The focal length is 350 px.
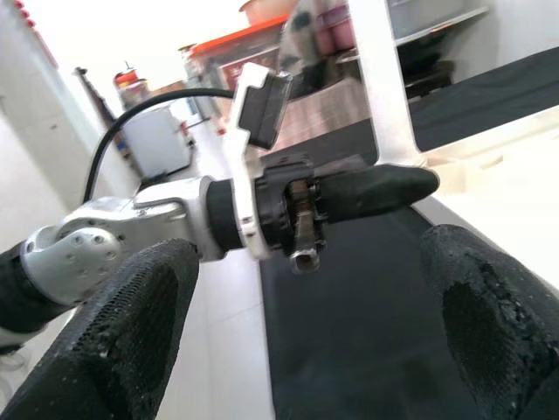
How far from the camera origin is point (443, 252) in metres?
0.086

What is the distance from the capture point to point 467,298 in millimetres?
74

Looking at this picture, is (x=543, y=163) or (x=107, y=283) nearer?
(x=107, y=283)

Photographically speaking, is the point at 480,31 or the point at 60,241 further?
the point at 480,31

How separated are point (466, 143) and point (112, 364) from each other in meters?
0.394

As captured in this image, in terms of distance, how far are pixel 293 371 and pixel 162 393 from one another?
181mm

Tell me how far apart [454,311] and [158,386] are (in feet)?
0.218

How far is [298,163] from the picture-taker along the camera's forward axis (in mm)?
208

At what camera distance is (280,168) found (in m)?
0.207

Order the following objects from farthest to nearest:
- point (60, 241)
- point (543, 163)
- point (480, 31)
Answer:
point (480, 31)
point (543, 163)
point (60, 241)

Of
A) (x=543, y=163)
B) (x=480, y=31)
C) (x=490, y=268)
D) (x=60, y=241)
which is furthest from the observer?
(x=480, y=31)

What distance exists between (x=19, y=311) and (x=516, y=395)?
10.02 inches

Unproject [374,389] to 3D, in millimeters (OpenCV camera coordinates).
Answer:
(56, 108, 208)

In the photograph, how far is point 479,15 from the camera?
0.949 m

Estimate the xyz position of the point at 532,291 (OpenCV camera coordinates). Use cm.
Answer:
(4.7, 1.6, 6.5)

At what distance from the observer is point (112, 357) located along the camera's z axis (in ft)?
0.198

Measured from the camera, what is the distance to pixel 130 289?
0.071 metres

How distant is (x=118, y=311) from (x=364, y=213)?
0.168 meters

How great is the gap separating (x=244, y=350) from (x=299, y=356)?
0.045 m

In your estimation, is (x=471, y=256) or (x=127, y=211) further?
(x=127, y=211)

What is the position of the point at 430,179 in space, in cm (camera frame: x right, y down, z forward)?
(8.8, -1.5, 20.6)

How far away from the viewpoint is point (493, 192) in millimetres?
312

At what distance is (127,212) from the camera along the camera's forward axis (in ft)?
0.694
